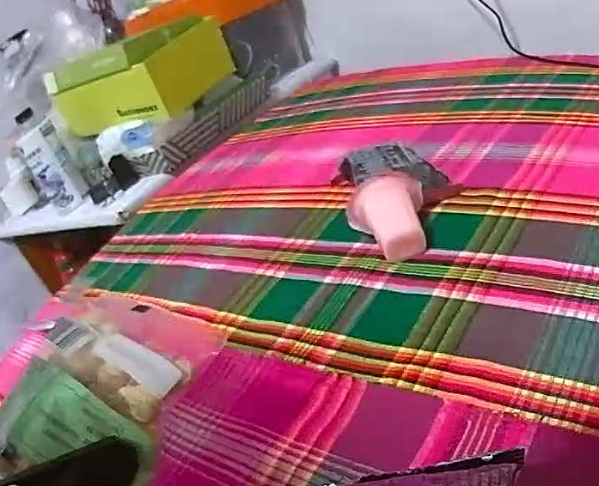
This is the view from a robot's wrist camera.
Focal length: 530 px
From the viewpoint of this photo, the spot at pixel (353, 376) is 0.239 meters away.
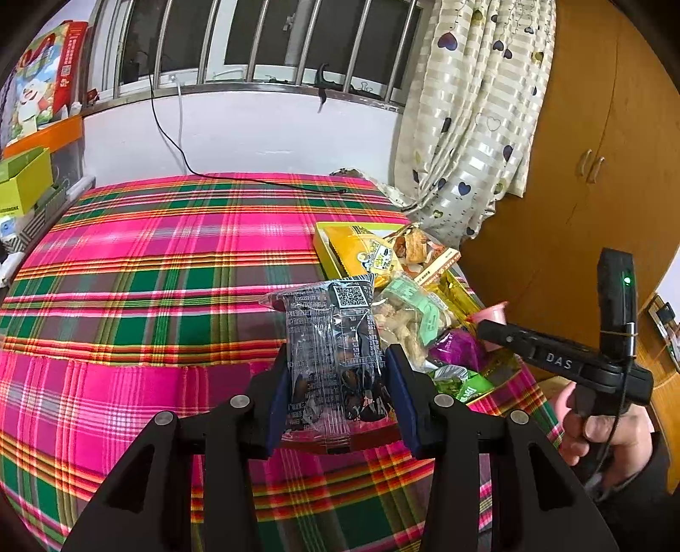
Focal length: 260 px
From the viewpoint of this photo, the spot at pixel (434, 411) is 0.072 meters away.
